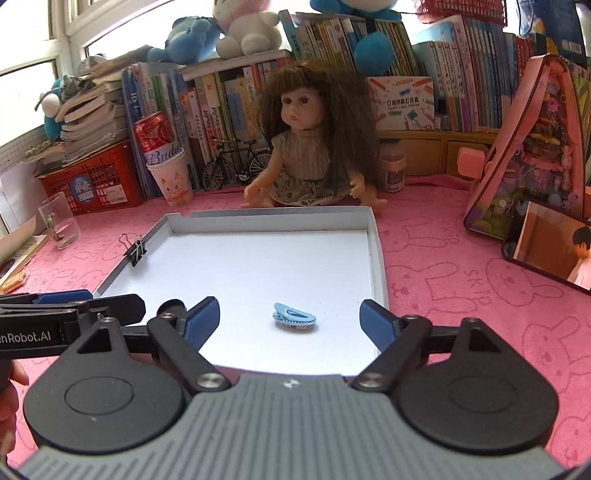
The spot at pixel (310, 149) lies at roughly 40 centimeters from the camera.
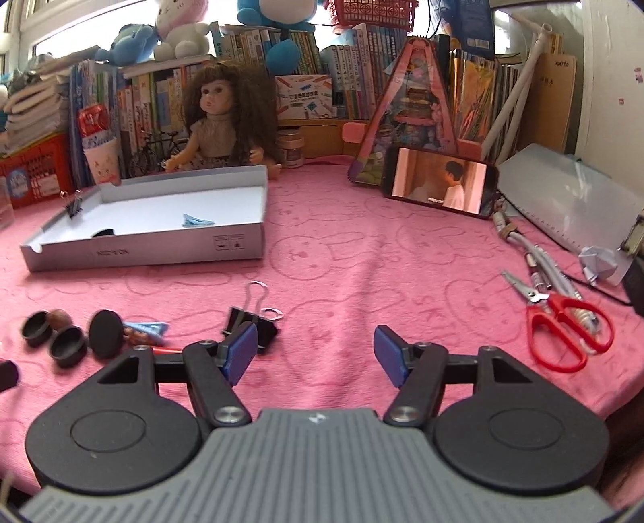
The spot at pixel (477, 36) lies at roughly 50 centimeters from the camera.
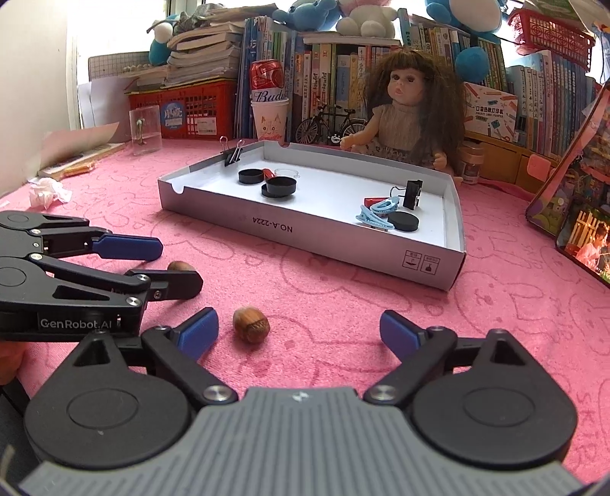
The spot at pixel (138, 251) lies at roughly 19 centimeters from the camera.
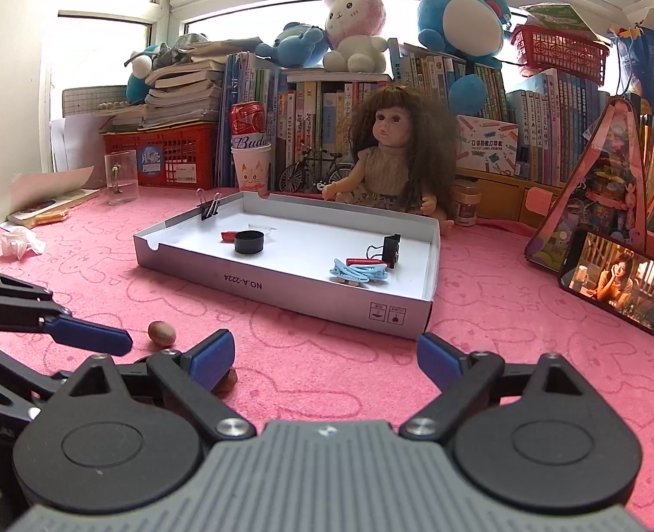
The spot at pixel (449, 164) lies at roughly 45 centimeters from the camera.
